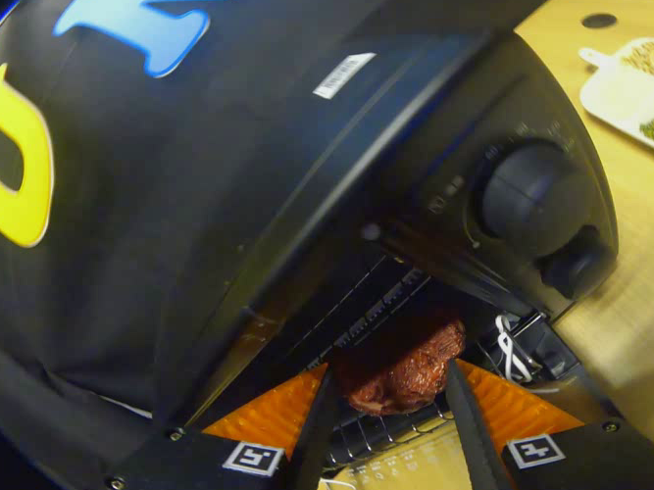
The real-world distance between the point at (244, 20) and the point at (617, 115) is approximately 41.7 centimetres.
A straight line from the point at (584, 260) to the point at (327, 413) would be 13.0 centimetres long.
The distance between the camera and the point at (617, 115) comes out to 14.7 centimetres.
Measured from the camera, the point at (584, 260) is 9.9 centimetres away.
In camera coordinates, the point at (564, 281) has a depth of 10.5 centimetres.
